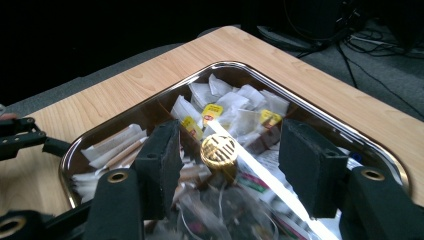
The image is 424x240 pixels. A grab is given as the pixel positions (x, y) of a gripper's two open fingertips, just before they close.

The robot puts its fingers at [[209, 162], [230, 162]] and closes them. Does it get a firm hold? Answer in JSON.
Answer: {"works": false, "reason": "too_narrow"}

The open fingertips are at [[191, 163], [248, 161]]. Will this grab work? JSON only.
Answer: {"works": true}

